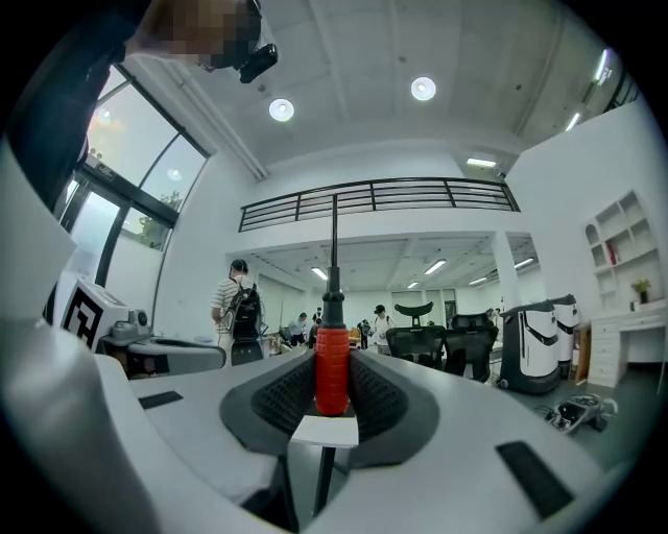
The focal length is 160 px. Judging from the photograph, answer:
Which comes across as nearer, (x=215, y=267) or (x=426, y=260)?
(x=215, y=267)

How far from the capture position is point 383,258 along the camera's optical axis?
3697mm

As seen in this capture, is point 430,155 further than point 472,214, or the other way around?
point 430,155

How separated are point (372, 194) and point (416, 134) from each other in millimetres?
2174

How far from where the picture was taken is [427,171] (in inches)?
109.30

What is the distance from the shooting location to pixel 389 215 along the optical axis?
240.1cm

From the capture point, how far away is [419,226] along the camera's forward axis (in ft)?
7.413

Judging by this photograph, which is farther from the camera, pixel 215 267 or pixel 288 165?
pixel 288 165

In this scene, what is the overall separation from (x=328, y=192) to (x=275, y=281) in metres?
3.246

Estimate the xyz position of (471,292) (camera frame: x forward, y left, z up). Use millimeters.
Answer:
(5054, -5440, -949)

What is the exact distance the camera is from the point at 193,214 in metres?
2.158

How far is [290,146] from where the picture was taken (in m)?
3.447

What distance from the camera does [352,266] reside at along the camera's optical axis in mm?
4327

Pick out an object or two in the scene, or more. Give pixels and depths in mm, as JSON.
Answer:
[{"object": "screwdriver", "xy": [331, 370], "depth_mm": 92}]

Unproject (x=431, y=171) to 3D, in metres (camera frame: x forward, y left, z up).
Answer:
(2.760, -2.100, 2.107)

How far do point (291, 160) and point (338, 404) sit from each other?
14.902 feet

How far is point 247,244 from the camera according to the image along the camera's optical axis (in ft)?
9.377
